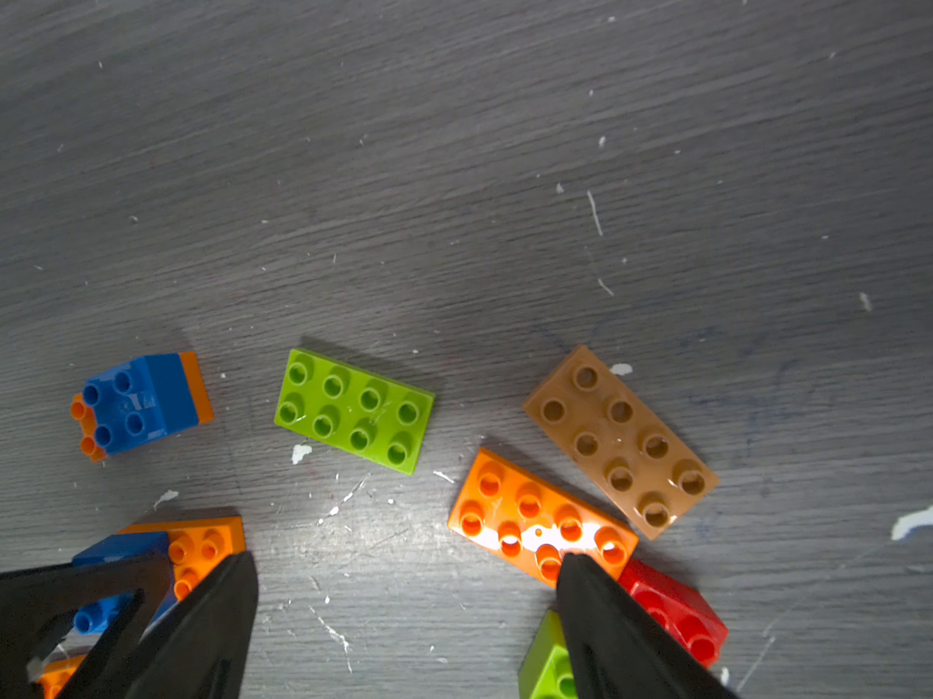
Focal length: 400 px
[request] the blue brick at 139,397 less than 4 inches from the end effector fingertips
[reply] No.
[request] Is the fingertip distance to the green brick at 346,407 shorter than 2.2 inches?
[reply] No.
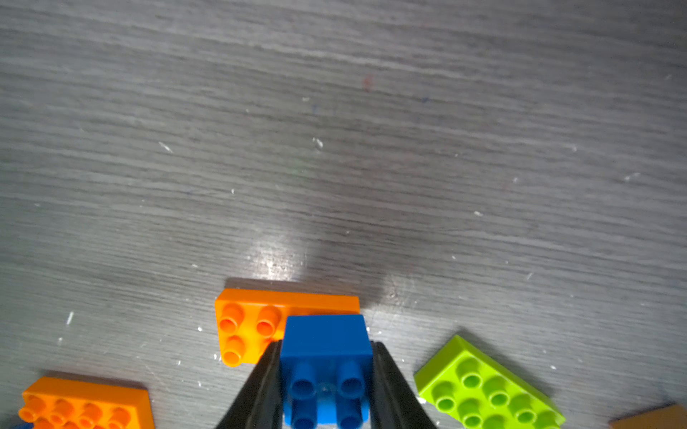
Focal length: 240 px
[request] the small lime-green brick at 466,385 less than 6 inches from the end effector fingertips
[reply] Yes.
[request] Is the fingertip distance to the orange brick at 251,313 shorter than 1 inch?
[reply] No.
